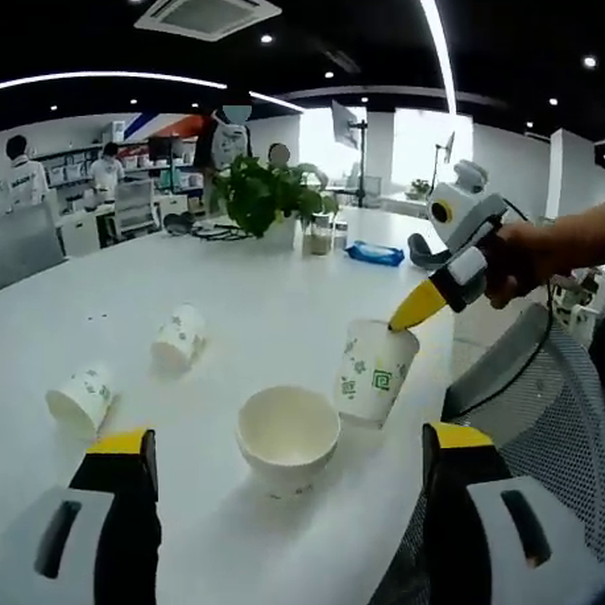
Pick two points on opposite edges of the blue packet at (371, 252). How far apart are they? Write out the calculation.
Physical size ≈ 17.3 cm
Opposite edges: (347, 248), (403, 259)
Apparent size = √((403 - 347)² + (259 - 248)²) = 57 px
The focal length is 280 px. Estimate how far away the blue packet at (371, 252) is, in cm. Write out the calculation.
Distance from the camera = focal length · physical size / apparent size = 280 · 17.3 / 57 = 85.0 cm
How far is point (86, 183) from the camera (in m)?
3.711
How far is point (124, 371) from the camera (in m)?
0.351
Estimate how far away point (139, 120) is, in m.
4.320
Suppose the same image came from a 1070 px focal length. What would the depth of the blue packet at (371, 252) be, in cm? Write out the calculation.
Distance from the camera = focal length · physical size / apparent size = 1070 · 17.3 / 57 = 324.8 cm
